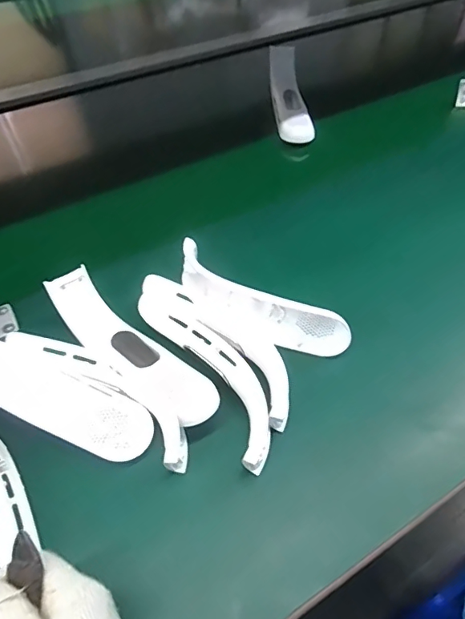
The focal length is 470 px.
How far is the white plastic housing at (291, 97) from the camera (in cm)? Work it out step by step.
Edge pixels: (275, 46), (300, 145)
Real size ≈ 15.8 cm
Apparent size = √((300 - 275)² + (145 - 46)²) = 102 px
Distance from the camera = focal length · real size / apparent size = 470 · 15.8 / 102 = 72.8 cm
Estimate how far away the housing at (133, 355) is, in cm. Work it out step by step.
Edge pixels: (53, 280), (208, 419)
Real size ≈ 18.7 cm
Apparent size = √((208 - 53)² + (419 - 280)²) = 208 px
Distance from the camera = focal length · real size / apparent size = 470 · 18.7 / 208 = 42.3 cm
